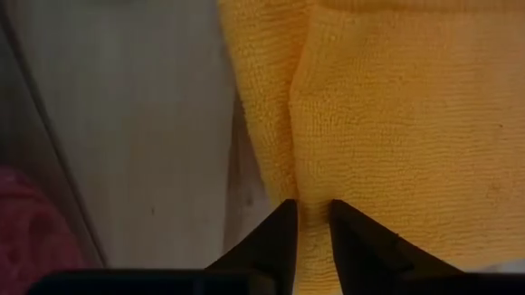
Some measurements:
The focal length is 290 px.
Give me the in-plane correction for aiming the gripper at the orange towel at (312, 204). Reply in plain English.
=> Translate 0.3 cm left and 0.6 cm up.
